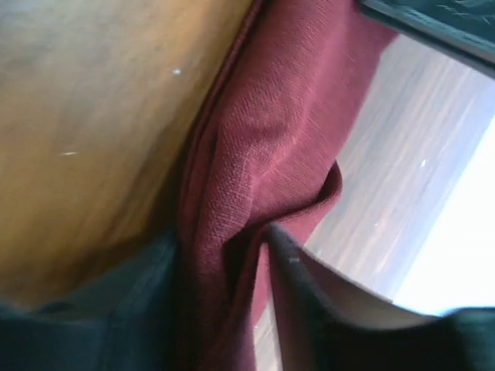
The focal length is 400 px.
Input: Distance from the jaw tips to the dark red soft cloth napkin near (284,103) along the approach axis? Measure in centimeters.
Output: roughly 2.8 cm
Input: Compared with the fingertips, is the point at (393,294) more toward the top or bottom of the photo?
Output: bottom
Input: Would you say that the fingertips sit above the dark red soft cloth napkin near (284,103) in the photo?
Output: no
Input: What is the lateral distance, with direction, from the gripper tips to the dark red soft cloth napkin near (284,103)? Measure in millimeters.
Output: 21 mm to the right
